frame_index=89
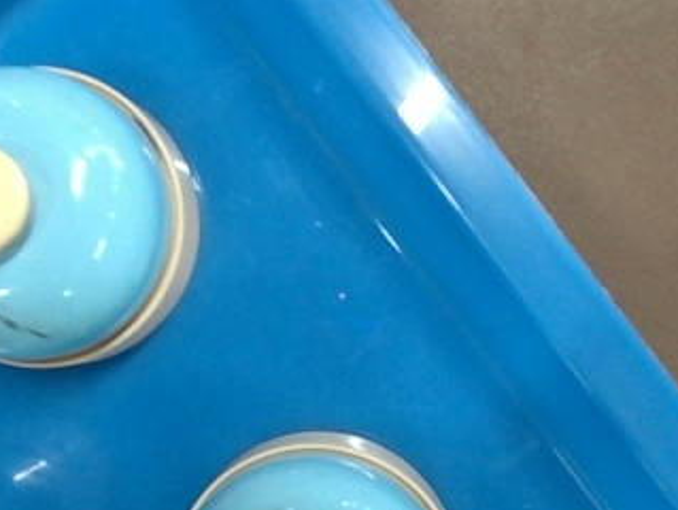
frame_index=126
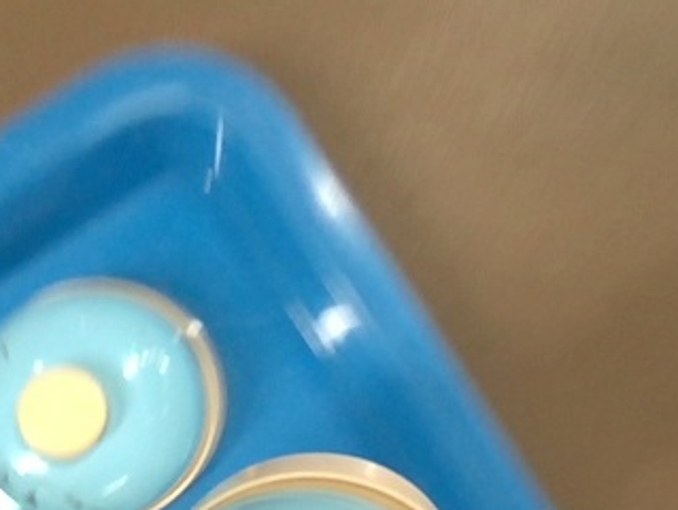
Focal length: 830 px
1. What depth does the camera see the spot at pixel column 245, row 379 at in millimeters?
228 mm
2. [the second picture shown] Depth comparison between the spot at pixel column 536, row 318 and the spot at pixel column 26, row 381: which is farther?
the spot at pixel column 536, row 318
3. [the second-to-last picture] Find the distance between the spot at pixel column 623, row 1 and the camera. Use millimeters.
190 mm
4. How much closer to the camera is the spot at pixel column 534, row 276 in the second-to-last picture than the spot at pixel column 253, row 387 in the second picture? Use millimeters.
73 mm
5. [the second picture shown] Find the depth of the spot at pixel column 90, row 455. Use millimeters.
186 mm
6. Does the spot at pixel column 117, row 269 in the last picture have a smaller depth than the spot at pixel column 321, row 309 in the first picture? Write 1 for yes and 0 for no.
0
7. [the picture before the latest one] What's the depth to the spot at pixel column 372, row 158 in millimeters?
173 mm
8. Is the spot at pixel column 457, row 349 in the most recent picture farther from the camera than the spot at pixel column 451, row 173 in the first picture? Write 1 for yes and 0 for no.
1
